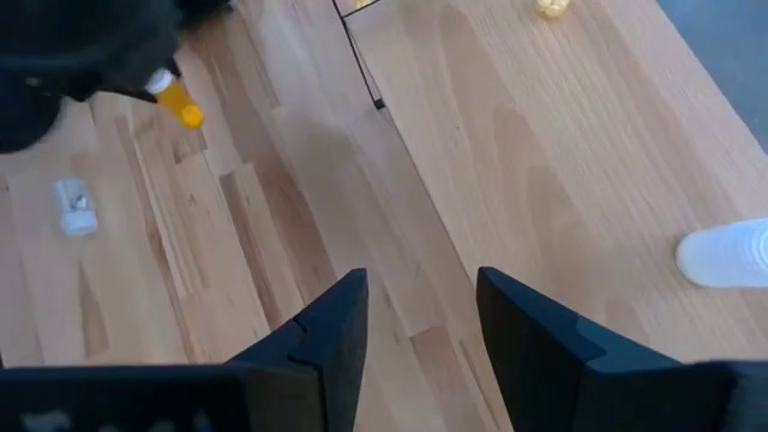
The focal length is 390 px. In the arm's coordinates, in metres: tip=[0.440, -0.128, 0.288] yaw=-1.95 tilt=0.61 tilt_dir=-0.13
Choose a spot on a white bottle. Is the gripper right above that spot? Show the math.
White bottle: at (724, 251)
Going straight down, the gripper lands at: (450, 299)
Offset right in the picture ≈ 0.140 m
Offset up in the picture ≈ 0.020 m
Picture right, in the arm's axes = (cos(yaw), sin(yaw)) = (cos(-1.95), sin(-1.95)) = (-0.370, -0.929)
Picture up, in the arm's axes = (-sin(yaw), cos(yaw)) = (0.929, -0.370)
Move = offset right × picture right + offset up × picture up = 0.140 × (-0.370, -0.929) + 0.020 × (0.929, -0.370) = (-0.033, -0.137) m
Target = tip + move = (0.440, -0.128) + (-0.033, -0.137) = (0.407, -0.265) m
Length of the move = √((-0.033)² + (-0.137)²) = 0.141 m
Lined up (within 0.02 m)? 0.141 ≥ 0.02, so no
